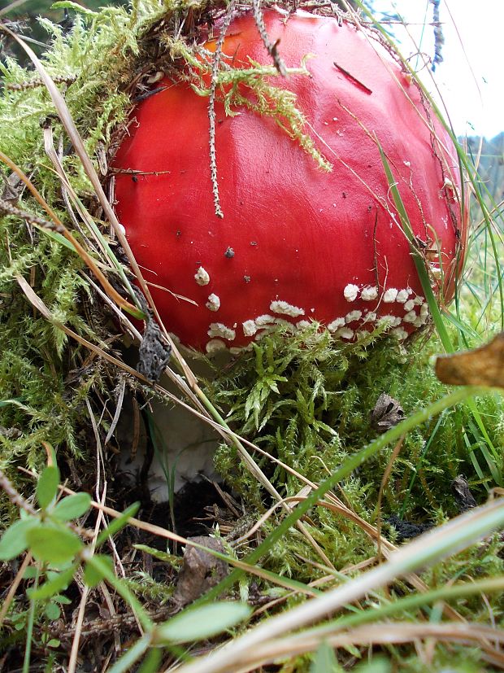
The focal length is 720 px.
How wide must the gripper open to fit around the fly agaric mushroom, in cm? 9.0 cm
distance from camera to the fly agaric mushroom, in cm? 18.6 cm
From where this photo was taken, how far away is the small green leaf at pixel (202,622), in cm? 10.9 cm
